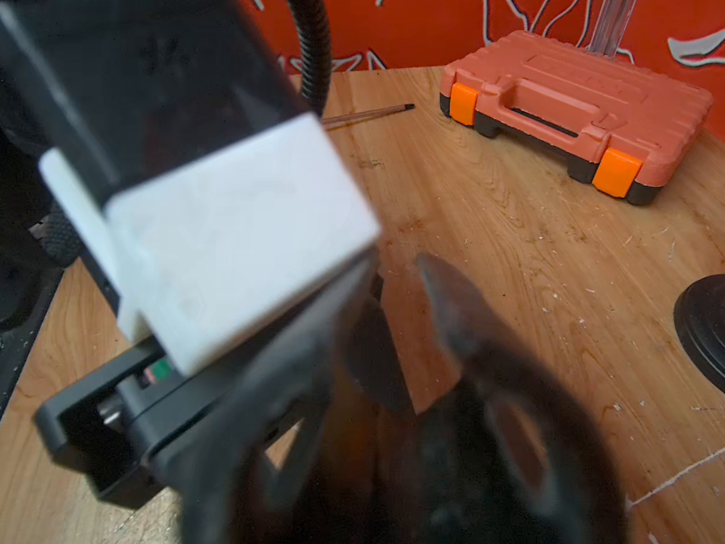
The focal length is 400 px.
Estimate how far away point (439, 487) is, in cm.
6.3
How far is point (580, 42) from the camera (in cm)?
71.5
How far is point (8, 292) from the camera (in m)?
0.293
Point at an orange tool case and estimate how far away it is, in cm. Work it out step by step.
Pixel: (623, 118)
Opposite edges: (458, 60), (684, 153)
Span in the image = √((684 − 458)² + (153 − 60)²) = 244 px
Real span ≈ 26.4 cm
Depth = focal length × real span / span in the image = 400 × 26.4 / 244 = 43.3 cm
